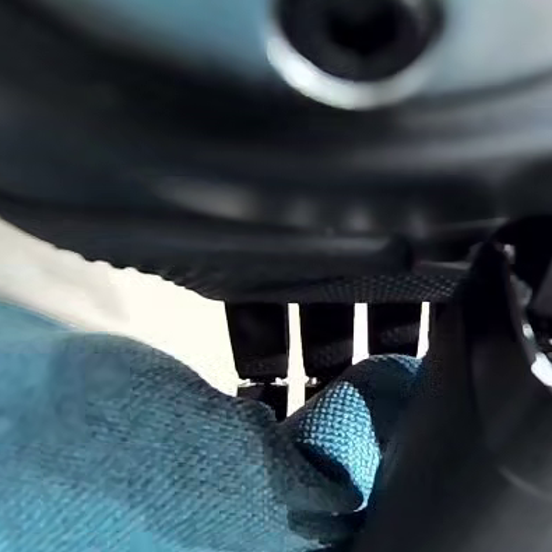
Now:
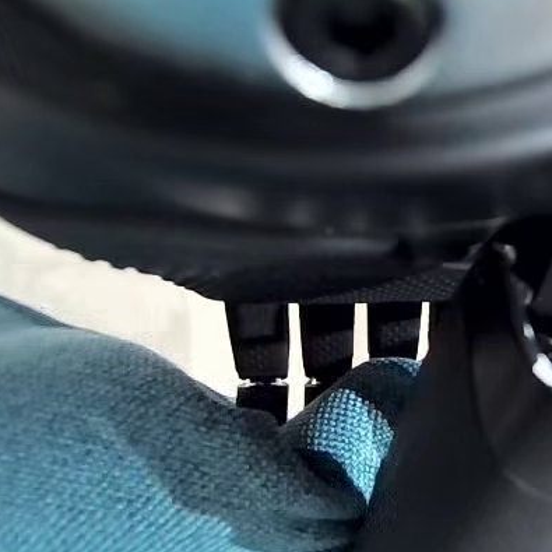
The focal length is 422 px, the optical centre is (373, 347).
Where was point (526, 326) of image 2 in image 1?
on the gripper
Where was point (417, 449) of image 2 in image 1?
on the gripper
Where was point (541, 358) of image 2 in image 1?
on the gripper
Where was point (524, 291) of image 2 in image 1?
on the gripper
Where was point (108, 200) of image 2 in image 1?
on the gripper
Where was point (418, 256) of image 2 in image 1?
on the gripper
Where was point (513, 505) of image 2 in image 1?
on the gripper
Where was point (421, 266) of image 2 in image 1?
on the gripper
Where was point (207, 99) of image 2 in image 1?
on the gripper
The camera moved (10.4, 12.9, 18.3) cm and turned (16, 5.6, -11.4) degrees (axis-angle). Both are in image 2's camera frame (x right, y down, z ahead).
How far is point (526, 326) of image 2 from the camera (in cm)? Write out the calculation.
In image 1: it moves with the camera, so can't triangulate
Depth ≈ 6.0 cm
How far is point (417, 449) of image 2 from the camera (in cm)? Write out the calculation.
In image 1: it moves with the camera, so can't triangulate
Depth ≈ 7.6 cm
